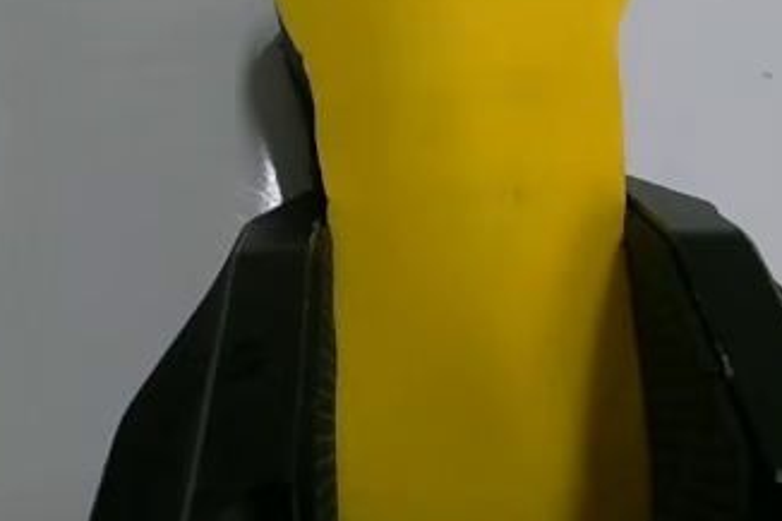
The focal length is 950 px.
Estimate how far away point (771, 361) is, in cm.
6.8
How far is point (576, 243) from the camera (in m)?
0.088
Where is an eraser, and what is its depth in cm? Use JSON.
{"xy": [468, 210], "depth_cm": 8.8}
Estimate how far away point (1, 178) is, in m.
0.102
